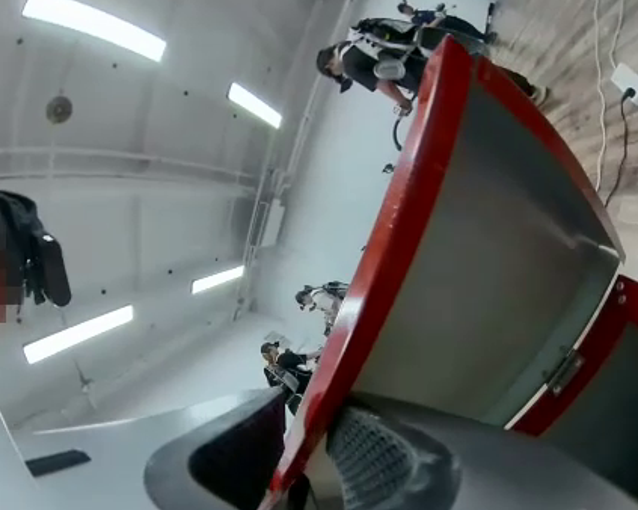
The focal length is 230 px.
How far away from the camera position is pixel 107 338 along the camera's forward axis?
218.6 cm

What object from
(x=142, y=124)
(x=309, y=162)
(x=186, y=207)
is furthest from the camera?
(x=309, y=162)

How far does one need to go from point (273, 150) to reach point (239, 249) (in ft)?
6.894

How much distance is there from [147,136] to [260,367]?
394.5cm

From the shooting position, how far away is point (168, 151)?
256.3cm

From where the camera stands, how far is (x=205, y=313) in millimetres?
4068

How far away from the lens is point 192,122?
8.988ft

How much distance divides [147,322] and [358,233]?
3897mm

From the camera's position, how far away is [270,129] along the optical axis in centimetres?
429.1

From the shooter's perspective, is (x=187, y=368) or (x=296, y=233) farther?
(x=296, y=233)

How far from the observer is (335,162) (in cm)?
418.8

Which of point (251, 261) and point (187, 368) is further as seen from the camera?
point (251, 261)

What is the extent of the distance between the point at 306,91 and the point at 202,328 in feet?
15.412

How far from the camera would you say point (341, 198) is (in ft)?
14.029

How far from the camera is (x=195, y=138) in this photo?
2884 millimetres

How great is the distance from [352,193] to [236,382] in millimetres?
3896

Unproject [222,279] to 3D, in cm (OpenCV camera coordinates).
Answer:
(-156.7, 38.9, 347.7)

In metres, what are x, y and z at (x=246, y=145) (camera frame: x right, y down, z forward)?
(-1.308, -2.037, 3.902)

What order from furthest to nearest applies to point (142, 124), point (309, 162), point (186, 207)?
point (309, 162), point (186, 207), point (142, 124)

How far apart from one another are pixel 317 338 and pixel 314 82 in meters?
5.191

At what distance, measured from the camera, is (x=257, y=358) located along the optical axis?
3892 millimetres

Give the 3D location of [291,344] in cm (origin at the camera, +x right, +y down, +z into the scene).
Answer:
(-57.9, 192.9, 461.0)
